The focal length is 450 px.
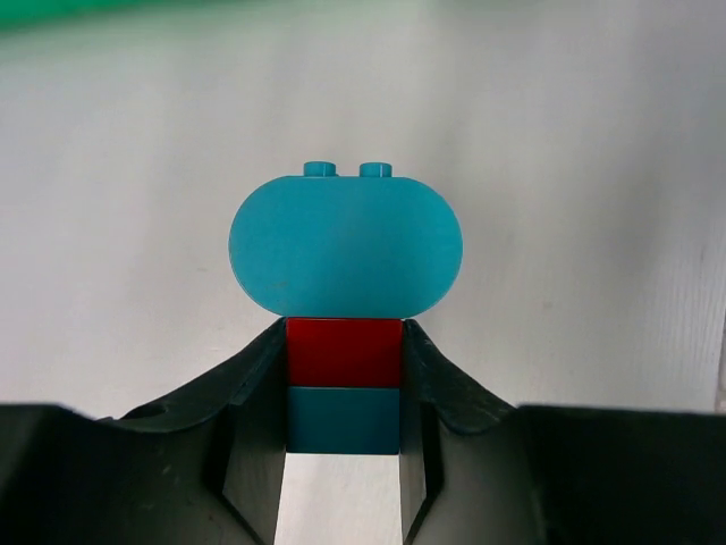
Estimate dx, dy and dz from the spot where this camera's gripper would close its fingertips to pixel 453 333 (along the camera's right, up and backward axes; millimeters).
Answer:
(55, -12, -85)

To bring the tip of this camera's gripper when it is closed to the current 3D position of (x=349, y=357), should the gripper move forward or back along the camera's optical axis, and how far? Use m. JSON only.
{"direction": "back", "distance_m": 0.032}

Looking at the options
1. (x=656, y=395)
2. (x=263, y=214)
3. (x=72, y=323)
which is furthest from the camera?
(x=72, y=323)

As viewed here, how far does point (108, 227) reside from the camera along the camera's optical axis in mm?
253

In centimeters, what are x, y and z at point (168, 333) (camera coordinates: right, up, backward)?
(-10.5, -3.0, -24.5)

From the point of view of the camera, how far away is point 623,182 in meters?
0.24

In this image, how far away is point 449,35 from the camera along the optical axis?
251 mm

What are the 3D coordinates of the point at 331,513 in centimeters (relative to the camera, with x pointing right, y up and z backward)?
(-1.4, -12.2, -23.0)

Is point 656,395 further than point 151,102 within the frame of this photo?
No

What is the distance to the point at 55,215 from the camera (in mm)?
256

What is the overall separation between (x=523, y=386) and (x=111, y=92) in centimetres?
28.8

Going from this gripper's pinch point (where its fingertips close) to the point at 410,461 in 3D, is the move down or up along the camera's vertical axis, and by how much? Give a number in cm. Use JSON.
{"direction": "down", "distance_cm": 2.6}

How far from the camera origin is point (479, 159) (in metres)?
0.24

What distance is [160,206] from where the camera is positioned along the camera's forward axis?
25.2 centimetres

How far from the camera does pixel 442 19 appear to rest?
0.827 ft

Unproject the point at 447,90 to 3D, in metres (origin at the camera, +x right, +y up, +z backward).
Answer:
(0.050, 0.106, -0.248)

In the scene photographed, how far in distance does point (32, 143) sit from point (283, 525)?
0.861 ft

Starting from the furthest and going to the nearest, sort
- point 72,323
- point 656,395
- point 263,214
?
point 72,323 > point 656,395 > point 263,214

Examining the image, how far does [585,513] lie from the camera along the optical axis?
0.03 m

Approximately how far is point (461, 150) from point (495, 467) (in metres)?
0.22

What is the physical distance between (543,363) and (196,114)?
0.24m

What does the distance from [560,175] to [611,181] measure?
2.7cm

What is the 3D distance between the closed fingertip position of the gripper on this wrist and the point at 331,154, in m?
0.13

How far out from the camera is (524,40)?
24.8 cm

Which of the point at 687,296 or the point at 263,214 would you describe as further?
the point at 687,296

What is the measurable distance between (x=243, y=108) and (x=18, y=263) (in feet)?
0.52

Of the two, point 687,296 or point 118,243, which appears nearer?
point 687,296
